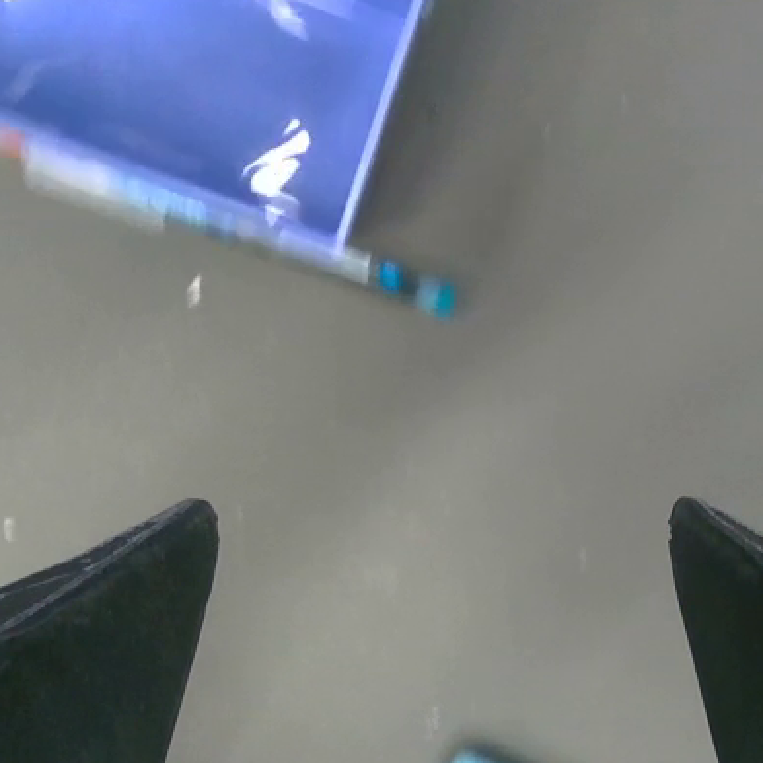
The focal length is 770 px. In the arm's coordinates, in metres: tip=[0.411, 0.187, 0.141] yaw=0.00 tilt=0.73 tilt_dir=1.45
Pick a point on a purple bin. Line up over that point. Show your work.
Purple bin: at (131, 76)
Where the gripper would land: (409, 419)
Gap right in the image ≈ -0.088 m
Gap up in the image ≈ 0.111 m
Image right, in the arm's axes = (cos(yaw), sin(yaw)) = (cos(0.00), sin(0.00)) = (1.000, 0.000)
Image up, in the arm's axes = (-sin(yaw), cos(yaw)) = (0.000, 1.000)
Move = gap right * image right + gap up * image up = -0.088 * (1.000, 0.000) + 0.111 * (0.000, 1.000) = (-0.088, 0.111) m
New position = tip + move = (0.411, 0.187) + (-0.088, 0.111) = (0.323, 0.298) m
Distance to move = sqrt((-0.088)^2 + 0.111^2) = 0.142 m
Lined up before the move (within 0.02 m)? 0.142 >= 0.02, so no
